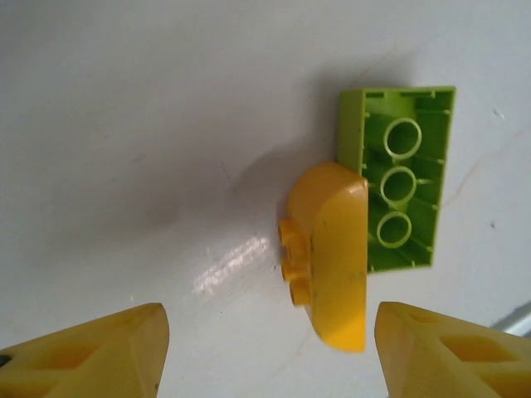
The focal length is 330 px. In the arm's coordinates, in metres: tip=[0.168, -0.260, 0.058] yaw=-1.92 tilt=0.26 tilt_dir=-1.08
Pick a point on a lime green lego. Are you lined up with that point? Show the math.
Lime green lego: at (393, 128)
Where the gripper would land: (253, 260)
Gap right in the picture ≈ 0.049 m
Gap up in the picture ≈ 0.051 m
Picture right, in the arm's axes = (cos(yaw), sin(yaw)) = (cos(-1.92), sin(-1.92)) = (-0.342, -0.940)
Picture up, in the arm's axes = (-sin(yaw), cos(yaw)) = (0.940, -0.342)
Move = gap right × picture right + gap up × picture up = 0.049 × (-0.342, -0.940) + 0.051 × (0.940, -0.342) = (0.031, -0.064) m
Goal = tip + move = (0.168, -0.260) + (0.031, -0.064) = (0.199, -0.324) m
Distance to move = √(0.031² + (-0.064)²) = 0.071 m
Lined up (within 0.02 m)? 0.071 ≥ 0.02, so no
